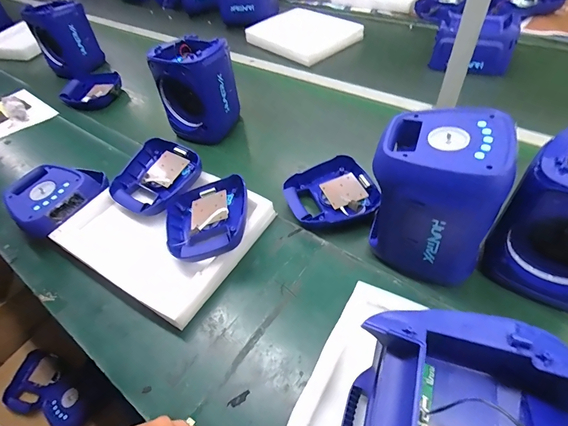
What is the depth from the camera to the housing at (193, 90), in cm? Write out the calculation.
Edges: (182, 37), (218, 143)
Physical span across the line of sight ≈ 29.0 cm
Apparent span = sqrt((218 - 182)^2 + (143 - 37)^2) = 112 px
Focal length ≈ 340 px
Distance from the camera = focal length * physical span / apparent span = 340 * 29.0 / 112 = 88.0 cm
